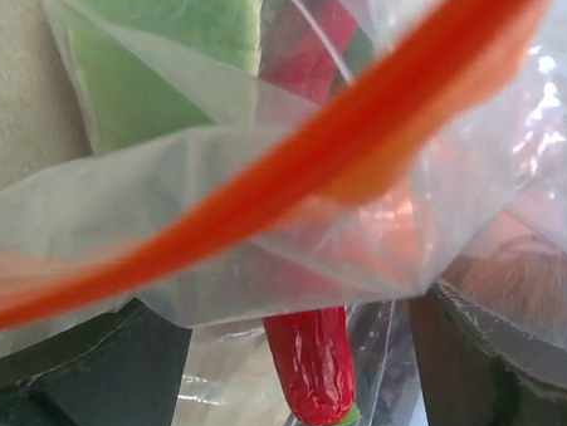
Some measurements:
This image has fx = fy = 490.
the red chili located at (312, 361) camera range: 158 millimetres.
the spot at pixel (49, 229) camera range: 129 millimetres.
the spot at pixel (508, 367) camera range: 72 millimetres.
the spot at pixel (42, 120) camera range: 127 millimetres.
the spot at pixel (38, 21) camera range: 123 millimetres.
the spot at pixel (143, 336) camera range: 107 millimetres.
